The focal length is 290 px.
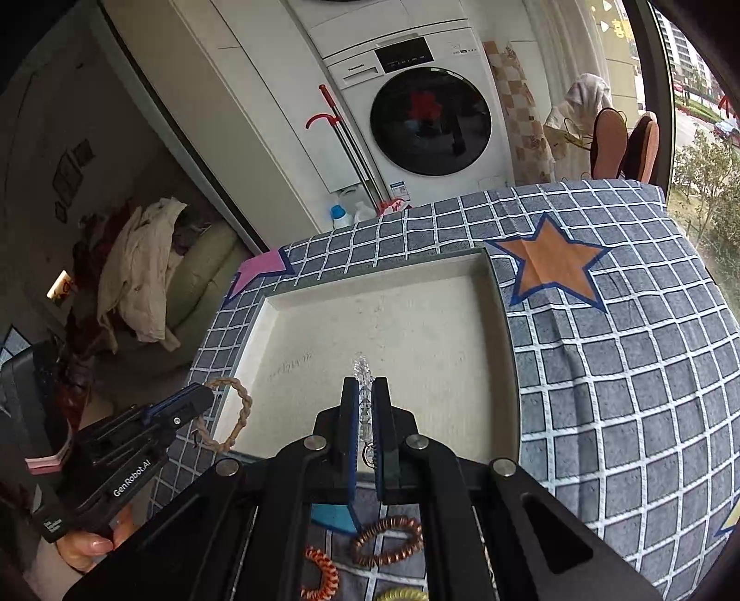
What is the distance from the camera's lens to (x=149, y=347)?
1.051m

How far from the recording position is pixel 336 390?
0.897 ft

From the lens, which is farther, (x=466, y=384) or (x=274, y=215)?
(x=274, y=215)

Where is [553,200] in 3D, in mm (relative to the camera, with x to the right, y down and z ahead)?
(267, -160, 307)

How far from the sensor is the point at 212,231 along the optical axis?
1.060 metres

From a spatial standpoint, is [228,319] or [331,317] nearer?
[331,317]

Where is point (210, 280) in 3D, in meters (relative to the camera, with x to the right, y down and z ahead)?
(-0.571, -0.132, 0.961)

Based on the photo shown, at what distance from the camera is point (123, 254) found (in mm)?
890

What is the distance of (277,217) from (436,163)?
27.82 inches

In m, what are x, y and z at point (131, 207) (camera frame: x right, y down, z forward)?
(-1.230, -0.578, 1.061)

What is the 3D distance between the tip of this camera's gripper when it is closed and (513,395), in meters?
0.126

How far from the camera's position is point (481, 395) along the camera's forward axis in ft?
0.694

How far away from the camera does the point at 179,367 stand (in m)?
1.230

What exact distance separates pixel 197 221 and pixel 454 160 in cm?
117.2

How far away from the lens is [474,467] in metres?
0.064

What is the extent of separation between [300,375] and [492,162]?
3.952 ft

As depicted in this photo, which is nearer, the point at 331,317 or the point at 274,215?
the point at 331,317

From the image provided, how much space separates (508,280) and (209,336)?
460 millimetres

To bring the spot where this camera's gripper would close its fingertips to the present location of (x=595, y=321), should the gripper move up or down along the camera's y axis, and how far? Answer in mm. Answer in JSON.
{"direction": "up", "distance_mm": 31}

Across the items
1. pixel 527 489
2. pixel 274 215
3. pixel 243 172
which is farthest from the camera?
pixel 274 215

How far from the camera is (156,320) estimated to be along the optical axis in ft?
3.011

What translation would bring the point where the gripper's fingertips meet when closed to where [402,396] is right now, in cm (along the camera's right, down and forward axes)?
(3.4, 3.4, 11.1)

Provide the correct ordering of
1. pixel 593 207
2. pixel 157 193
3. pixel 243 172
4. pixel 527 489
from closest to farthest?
pixel 527 489
pixel 593 207
pixel 243 172
pixel 157 193

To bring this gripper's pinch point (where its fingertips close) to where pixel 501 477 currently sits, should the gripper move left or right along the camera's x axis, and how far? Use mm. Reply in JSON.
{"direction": "right", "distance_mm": 33}

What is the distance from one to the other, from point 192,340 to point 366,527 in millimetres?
1180

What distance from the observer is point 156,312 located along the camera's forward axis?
0.916 m

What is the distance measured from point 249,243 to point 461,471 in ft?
4.240
